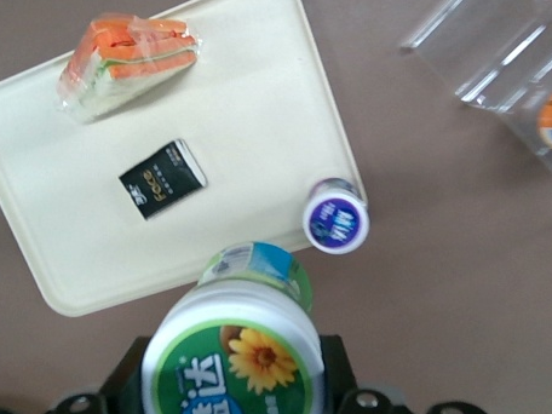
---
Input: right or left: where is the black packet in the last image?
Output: Left
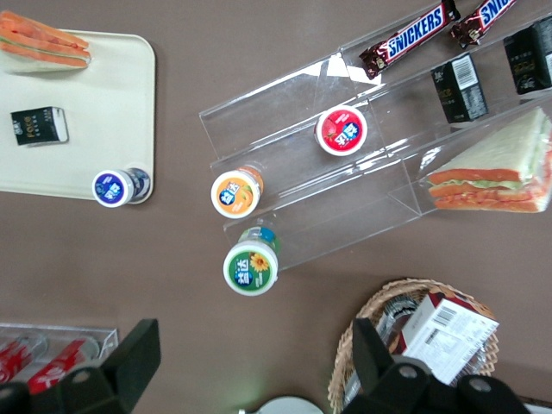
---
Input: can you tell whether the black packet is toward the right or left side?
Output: Right
